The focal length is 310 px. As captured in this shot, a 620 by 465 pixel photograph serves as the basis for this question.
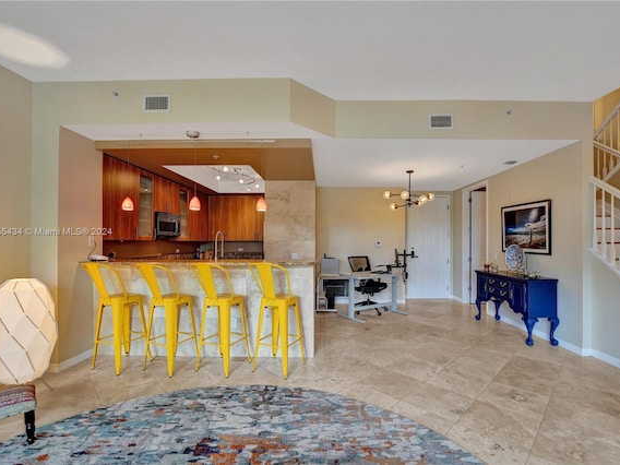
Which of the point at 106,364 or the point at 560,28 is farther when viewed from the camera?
the point at 106,364

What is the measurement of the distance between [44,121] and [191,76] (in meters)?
1.59

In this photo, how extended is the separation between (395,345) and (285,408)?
1.90m

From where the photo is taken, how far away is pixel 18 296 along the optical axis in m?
2.62

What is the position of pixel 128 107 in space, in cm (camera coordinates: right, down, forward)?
(-182, -125, 315)

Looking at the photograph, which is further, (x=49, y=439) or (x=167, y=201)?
(x=167, y=201)

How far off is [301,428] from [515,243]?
161 inches

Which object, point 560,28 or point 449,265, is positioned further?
point 449,265

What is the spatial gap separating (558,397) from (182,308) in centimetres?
378

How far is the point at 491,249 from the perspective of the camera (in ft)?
16.9

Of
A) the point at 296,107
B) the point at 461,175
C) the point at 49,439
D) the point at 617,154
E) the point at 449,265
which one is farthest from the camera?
the point at 449,265

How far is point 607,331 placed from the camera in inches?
128

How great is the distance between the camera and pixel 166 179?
560 cm

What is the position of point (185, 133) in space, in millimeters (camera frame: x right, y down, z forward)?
(-1365, -1085, 3419)

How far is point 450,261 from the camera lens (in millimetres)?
6708

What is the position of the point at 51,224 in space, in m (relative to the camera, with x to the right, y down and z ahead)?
(-2.59, -0.08, 3.19)

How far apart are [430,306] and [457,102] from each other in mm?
4027

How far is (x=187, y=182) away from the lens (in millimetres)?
6092

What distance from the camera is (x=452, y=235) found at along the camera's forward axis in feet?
21.9

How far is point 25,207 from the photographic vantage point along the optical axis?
10.3ft

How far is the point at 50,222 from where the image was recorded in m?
3.19

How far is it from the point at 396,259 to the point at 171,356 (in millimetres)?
4618

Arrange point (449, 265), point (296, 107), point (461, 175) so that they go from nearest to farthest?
1. point (296, 107)
2. point (461, 175)
3. point (449, 265)
